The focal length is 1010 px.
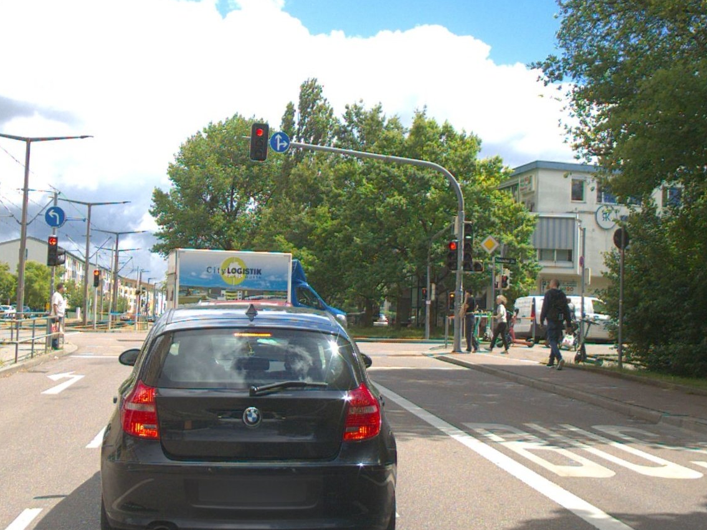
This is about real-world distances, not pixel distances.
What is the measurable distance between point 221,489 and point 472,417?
8.62 metres

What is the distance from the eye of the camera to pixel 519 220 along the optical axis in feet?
197

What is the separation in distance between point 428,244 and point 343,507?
50644mm

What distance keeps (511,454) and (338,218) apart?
2305 inches

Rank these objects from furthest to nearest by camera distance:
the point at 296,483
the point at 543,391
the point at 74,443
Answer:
the point at 543,391 > the point at 74,443 > the point at 296,483

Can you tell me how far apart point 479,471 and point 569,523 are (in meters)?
2.09

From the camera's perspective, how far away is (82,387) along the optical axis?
53.6 feet

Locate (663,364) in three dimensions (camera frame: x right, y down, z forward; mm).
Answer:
(6650, 2033, 22288)

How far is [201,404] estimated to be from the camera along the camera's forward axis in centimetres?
525

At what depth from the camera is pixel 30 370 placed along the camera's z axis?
2003cm

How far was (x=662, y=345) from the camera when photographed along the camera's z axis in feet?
74.5

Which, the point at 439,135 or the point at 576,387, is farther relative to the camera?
the point at 439,135

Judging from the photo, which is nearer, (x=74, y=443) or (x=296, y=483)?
(x=296, y=483)

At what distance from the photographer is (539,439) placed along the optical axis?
11403 millimetres

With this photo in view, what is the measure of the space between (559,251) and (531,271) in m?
6.62

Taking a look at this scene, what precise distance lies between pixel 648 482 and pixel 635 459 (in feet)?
3.97

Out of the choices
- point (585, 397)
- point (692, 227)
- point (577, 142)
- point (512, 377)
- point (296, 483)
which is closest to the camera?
point (296, 483)

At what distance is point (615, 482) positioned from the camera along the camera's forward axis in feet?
28.3

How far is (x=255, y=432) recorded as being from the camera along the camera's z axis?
525cm

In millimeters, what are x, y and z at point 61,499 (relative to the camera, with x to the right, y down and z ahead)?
(-2171, 1668, 7311)

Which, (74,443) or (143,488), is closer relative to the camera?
(143,488)

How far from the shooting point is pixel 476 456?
9.97 metres

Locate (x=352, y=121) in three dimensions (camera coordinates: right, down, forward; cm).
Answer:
(-12, -980, 7253)
